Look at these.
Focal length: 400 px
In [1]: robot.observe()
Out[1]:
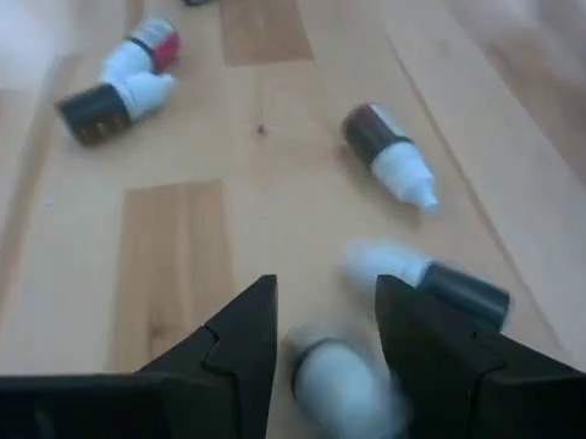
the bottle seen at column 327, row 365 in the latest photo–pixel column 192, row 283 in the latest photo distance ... 56 mm
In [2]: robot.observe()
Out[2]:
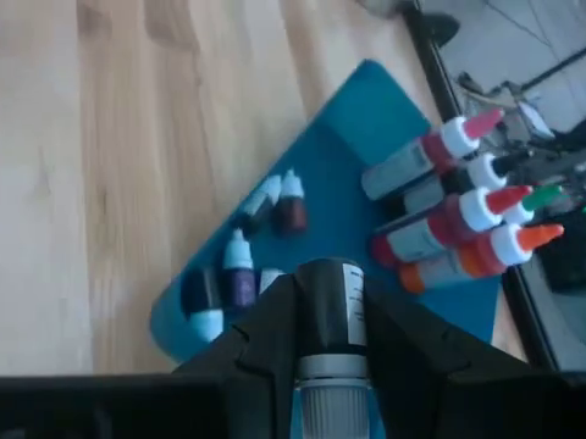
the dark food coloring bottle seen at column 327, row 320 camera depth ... 90 mm
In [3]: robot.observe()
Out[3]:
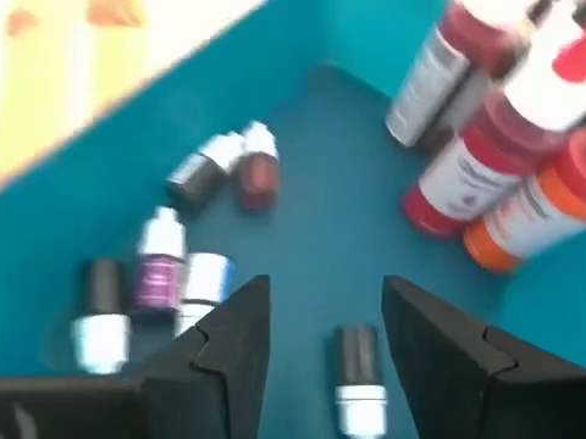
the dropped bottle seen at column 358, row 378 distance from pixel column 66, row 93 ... 208 mm
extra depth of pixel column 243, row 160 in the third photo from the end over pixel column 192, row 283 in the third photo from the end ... 32 mm
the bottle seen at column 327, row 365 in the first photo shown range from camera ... 96 mm
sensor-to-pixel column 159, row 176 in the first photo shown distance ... 157 mm
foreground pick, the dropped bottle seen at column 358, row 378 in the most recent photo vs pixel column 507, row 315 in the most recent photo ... the dropped bottle seen at column 358, row 378 in the most recent photo
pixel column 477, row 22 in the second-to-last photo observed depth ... 3409 mm
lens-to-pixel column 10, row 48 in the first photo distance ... 211 mm
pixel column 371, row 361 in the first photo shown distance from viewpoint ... 115 mm
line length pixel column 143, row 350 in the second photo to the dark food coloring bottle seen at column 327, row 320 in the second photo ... 142 mm
